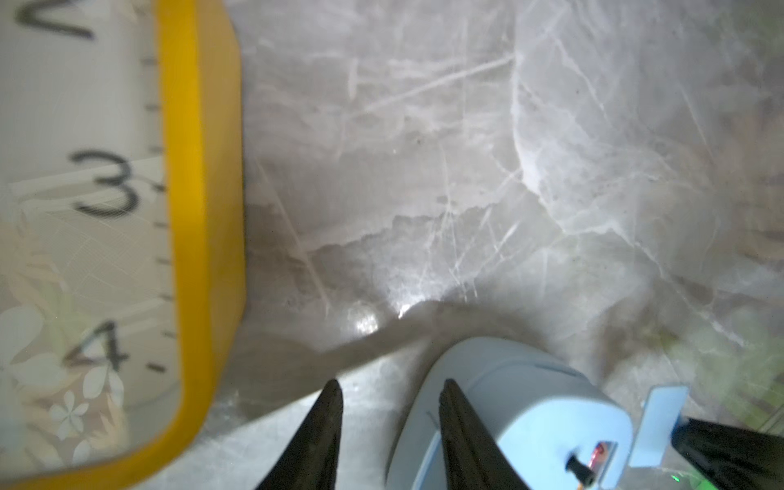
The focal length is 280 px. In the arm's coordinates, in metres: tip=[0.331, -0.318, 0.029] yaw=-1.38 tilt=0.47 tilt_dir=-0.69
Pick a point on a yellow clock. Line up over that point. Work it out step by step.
Yellow clock: pixel (123, 252)
Where the gripper would land: (375, 370)
Offset right in the image ≈ -0.058 m
Offset up in the image ≈ 0.056 m
Image right, in the arm's axes = (cos(yaw), sin(yaw)) = (cos(-1.38), sin(-1.38)) = (0.190, -0.982)
Image up, in the arm's axes = (-sin(yaw), cos(yaw)) = (0.982, 0.190)
Move = offset right × image right + offset up × image up = -0.058 × (0.190, -0.982) + 0.056 × (0.982, 0.190) = (0.044, 0.068) m
Target = tip + move = (0.331, -0.318) + (0.044, 0.068) = (0.375, -0.250) m
Length of the move = √(0.044² + 0.068²) = 0.081 m
Lined up to begin with (within 0.02 m)? 0.081 ≥ 0.02, so no
